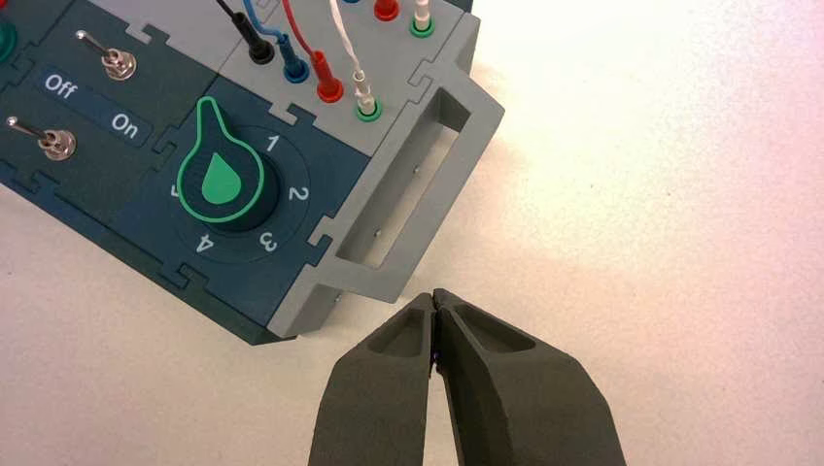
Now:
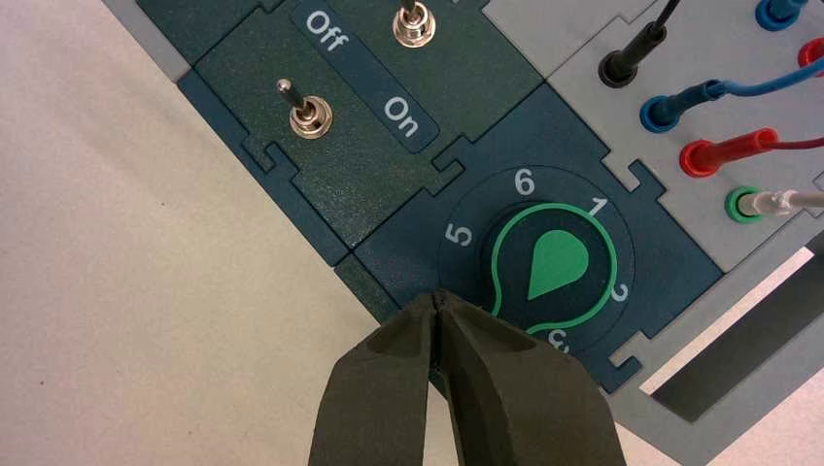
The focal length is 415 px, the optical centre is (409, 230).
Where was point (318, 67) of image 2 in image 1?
[60, 111]
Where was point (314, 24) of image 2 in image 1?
[51, 84]
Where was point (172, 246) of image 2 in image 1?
[24, 304]
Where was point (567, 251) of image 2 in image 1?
[226, 167]
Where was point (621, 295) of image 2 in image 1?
[304, 195]
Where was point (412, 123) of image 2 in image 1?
[133, 128]
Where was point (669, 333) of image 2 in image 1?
[345, 209]
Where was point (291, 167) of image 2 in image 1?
[52, 183]
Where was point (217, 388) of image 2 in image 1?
[85, 414]
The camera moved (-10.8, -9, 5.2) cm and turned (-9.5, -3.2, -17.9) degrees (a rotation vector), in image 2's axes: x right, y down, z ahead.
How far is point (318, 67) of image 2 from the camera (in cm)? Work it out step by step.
Same point in image 1: (60, 111)
Lens distortion: small
Corrected for the turn = (60, 111) rotated by (9.5, 3.2, 17.9) degrees = (136, -65)
Shift in x = 136 − 318 = -182 px
Pixels from centre = 136 − 409 = -273 px
Depth = (focal length × move right − pixels from centre × move ahead) / shift = (415 × (-10.8) − (-273) × 5.2) / (-182) = (-4482 − (-1419.6)) / (-182) = -3062.4 / (-182) = 16.8 cm
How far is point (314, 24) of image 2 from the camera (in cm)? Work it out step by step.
Same point in image 1: (51, 84)
Lens distortion: small
Corrected for the turn = (51, 84) rotated by (9.5, 3.2, 17.9) degrees = (132, -98)
Shift in x = 132 − 314 = -182 px
Pixels from centre = 132 − 409 = -277 px
Depth = (focal length × move right − pixels from centre × move ahead) / shift = (415 × (-10.8) − (-277) × 5.2) / (-182) = (-4482 − (-1440.4)) / (-182) = -3041.6 / (-182) = 16.7 cm
